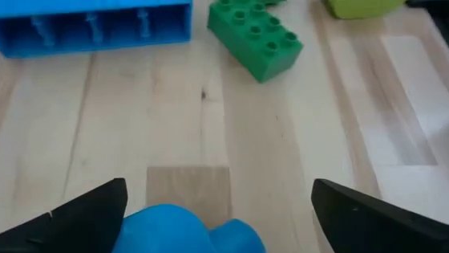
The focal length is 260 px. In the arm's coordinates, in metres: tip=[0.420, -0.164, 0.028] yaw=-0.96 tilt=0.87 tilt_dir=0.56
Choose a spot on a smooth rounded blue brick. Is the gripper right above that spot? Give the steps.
Smooth rounded blue brick: pixel (180, 249)
Going straight down, the gripper lands at: (214, 215)
Gap right in the picture ≈ -0.017 m
Gap up in the picture ≈ -0.023 m
Picture right, in the arm's axes = (cos(yaw), sin(yaw)) = (cos(-0.96), sin(-0.96)) = (0.574, -0.819)
Picture up, in the arm's axes = (-sin(yaw), cos(yaw)) = (0.819, 0.574)
Move = gap right * picture right + gap up * picture up = -0.017 * (0.574, -0.819) + (-0.023) * (0.819, 0.574) = (-0.029, 0.001) m
New position = tip + move = (0.420, -0.164) + (-0.029, 0.001) = (0.391, -0.163) m
Distance to move = sqrt((-0.029)^2 + 0.001^2) = 0.029 m
Lined up (within 0.02 m)? 0.029 >= 0.02, so no
